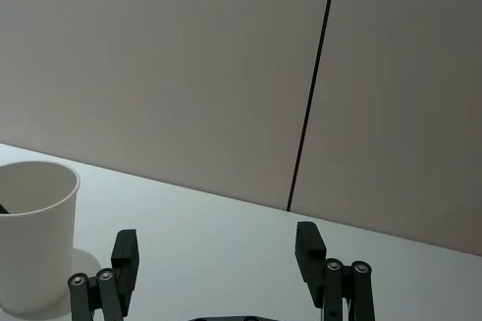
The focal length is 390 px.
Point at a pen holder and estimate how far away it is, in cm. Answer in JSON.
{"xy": [20, 234], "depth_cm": 28.6}
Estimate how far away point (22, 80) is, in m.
0.578
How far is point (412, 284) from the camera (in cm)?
41.1
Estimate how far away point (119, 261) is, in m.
0.144
